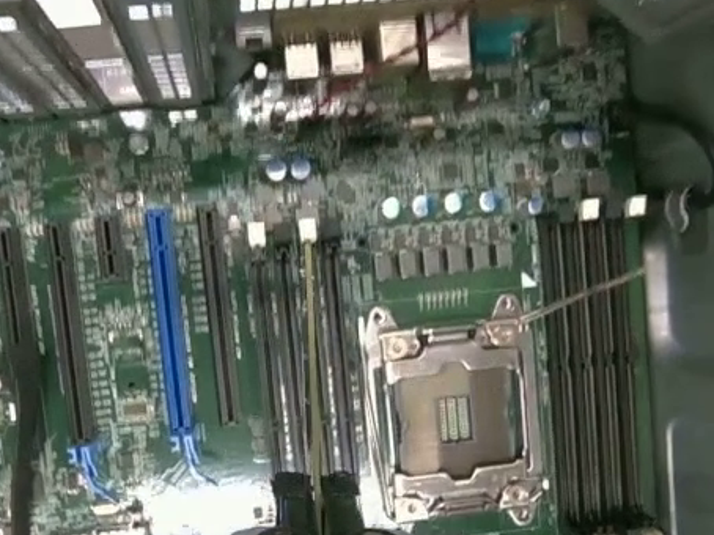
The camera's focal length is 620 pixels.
**Could you tell me the width of the processor socket?**
~0.076 metres

**Estimate the real-world distance between the motherboard at (156, 312) and the processor socket at (450, 395).**
~0.130 metres

